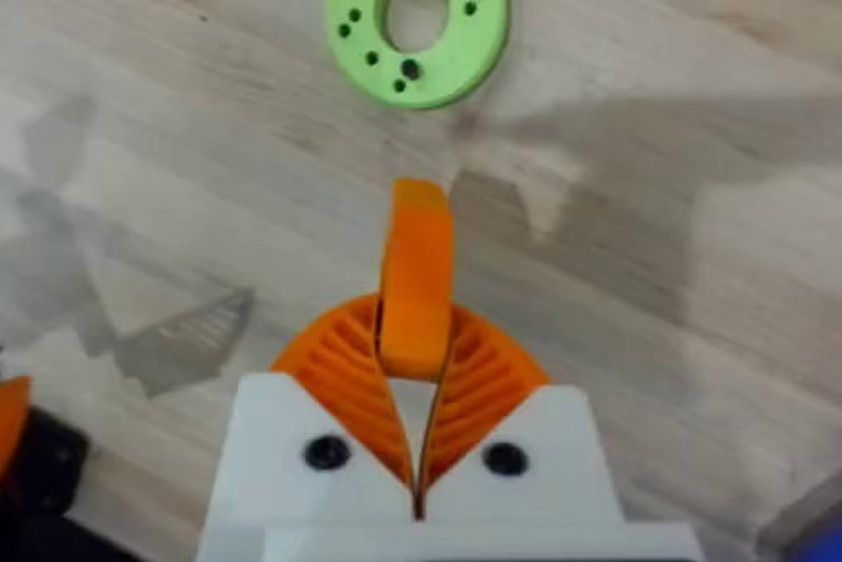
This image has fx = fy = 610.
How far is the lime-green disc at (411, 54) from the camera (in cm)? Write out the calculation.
Physical size ≈ 8.2 cm
Opposite edges: (334, 54), (498, 54)
Size in pixels = 498 - 334 = 164 px
Distance from the camera = focal length × physical size / size in pixels = 610 × 8.2 / 164 = 30.5 cm
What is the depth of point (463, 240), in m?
0.34
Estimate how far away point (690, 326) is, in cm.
31.9
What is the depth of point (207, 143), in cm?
35.4
